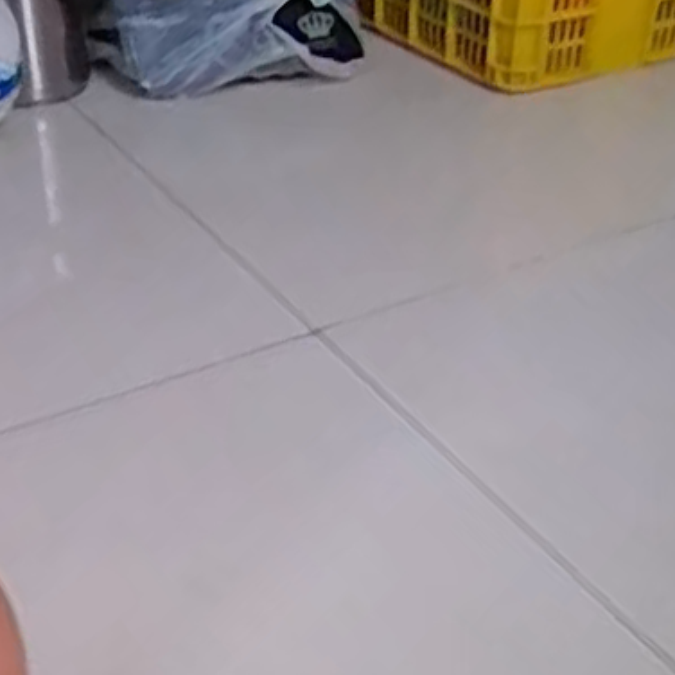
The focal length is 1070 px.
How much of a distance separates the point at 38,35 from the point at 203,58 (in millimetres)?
180

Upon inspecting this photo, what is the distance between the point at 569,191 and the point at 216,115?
432mm

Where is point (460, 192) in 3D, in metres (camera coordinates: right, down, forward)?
(0.142, -0.167, 1.231)

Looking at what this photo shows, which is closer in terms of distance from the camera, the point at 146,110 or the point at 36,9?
the point at 36,9

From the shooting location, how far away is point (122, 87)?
1.232 meters

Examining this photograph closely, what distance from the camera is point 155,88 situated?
114.7cm

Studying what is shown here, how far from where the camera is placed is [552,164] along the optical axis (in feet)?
4.040

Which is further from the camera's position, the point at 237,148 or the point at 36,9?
the point at 237,148

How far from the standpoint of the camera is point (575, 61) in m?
1.181

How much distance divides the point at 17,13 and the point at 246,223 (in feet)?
1.186

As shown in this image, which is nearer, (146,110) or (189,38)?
(189,38)

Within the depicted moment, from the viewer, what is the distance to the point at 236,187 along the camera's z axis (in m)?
1.293

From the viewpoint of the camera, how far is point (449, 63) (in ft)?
4.198

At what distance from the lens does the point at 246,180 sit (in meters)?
1.288

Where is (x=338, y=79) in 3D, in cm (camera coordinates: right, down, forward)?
(0.1, -30.5, 125.0)

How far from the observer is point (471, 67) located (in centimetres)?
124.9

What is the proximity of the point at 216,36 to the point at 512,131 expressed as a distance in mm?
359

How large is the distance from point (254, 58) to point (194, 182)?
0.188 metres

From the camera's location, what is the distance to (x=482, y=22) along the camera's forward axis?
46.60 inches

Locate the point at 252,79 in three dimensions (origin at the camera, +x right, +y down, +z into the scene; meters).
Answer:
(-0.102, -0.310, 1.270)

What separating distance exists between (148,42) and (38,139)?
0.581 ft
